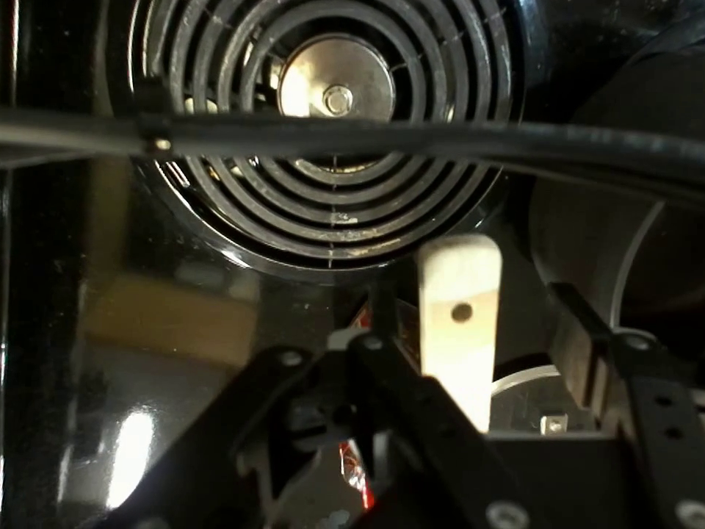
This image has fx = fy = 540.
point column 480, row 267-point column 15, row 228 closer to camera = point column 480, row 267
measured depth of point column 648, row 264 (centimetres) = 34
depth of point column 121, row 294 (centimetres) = 35
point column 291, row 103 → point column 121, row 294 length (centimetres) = 16
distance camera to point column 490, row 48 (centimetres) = 28
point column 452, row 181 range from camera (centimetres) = 31
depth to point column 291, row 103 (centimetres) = 29
